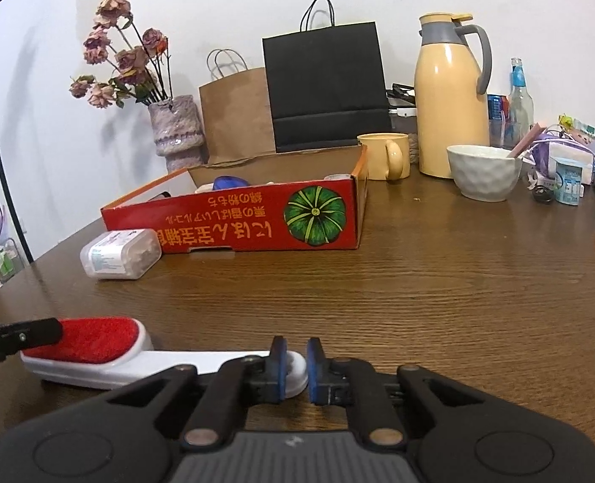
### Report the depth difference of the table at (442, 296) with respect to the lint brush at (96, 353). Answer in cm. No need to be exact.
The table at (442, 296) sits 6 cm further back.

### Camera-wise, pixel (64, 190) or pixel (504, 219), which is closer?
Going with pixel (504, 219).

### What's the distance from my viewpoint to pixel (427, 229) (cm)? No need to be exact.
Looks like 32 cm.

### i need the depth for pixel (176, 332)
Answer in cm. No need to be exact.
Around 22 cm.

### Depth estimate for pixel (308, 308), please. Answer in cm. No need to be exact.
The depth is 23 cm.

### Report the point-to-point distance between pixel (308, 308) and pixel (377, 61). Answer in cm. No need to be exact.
Close to 55 cm.

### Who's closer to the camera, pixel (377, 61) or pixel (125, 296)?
The closer one is pixel (125, 296).

